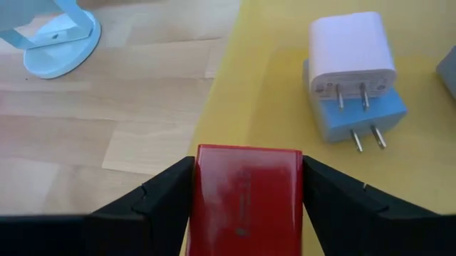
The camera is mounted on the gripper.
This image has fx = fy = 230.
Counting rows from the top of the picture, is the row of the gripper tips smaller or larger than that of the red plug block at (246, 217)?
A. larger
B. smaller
B. smaller
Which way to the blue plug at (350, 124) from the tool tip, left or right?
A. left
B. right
B. right
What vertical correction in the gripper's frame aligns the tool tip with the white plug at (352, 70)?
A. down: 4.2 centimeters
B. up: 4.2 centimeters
B. up: 4.2 centimeters
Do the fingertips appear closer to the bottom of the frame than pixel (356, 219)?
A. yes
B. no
B. no
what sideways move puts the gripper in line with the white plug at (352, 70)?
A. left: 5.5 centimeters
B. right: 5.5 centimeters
B. right: 5.5 centimeters
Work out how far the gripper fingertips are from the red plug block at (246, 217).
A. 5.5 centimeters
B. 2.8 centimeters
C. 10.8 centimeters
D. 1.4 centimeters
B. 2.8 centimeters
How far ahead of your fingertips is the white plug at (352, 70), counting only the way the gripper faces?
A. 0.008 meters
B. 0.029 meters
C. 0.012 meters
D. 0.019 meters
B. 0.029 meters
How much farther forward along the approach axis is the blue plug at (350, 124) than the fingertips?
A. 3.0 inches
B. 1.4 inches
B. 1.4 inches
